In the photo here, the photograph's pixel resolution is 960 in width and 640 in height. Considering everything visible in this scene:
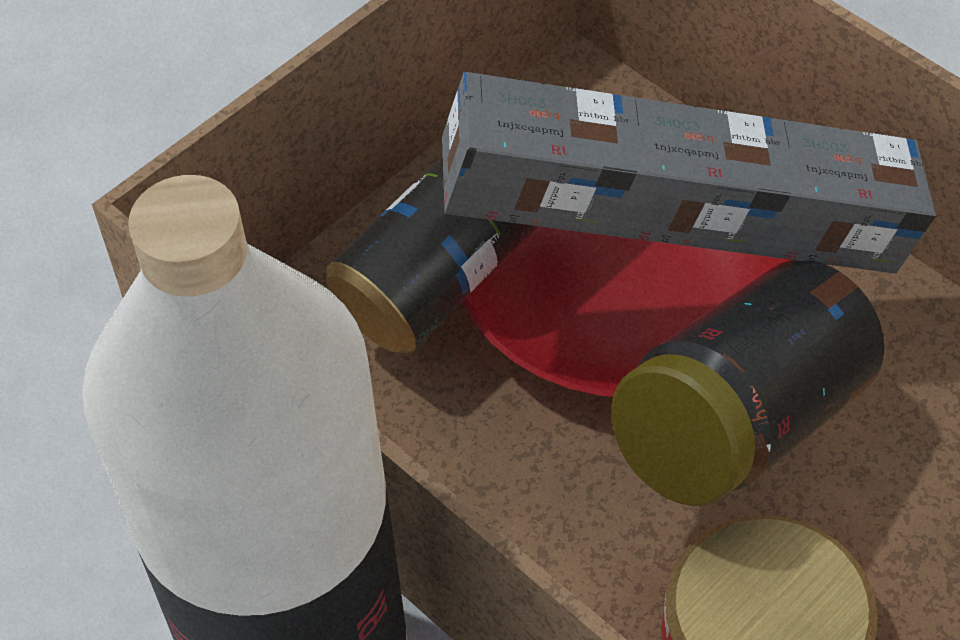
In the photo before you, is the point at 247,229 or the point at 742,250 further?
the point at 247,229

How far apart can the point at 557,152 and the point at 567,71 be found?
240 mm

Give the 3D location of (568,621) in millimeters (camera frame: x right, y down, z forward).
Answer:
(31, 107, 620)

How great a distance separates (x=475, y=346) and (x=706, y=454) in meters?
0.18

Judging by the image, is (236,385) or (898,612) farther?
(898,612)

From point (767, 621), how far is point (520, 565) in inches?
5.07

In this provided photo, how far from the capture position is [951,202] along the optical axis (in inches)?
31.39

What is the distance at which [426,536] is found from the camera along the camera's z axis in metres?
0.68

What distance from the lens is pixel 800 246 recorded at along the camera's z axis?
73.2 cm

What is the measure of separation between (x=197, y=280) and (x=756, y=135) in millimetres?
319

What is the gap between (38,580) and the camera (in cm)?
75.8

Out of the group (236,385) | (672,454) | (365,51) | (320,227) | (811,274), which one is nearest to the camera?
(236,385)

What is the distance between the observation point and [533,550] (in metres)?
0.76

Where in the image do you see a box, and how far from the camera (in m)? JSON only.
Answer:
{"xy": [682, 175], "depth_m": 0.696}

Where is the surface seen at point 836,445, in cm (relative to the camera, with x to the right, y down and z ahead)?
(16.0, 5.6, 78.3)

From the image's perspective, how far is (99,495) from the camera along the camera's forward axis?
0.78 m

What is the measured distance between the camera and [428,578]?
27.89 inches

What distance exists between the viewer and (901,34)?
930 millimetres
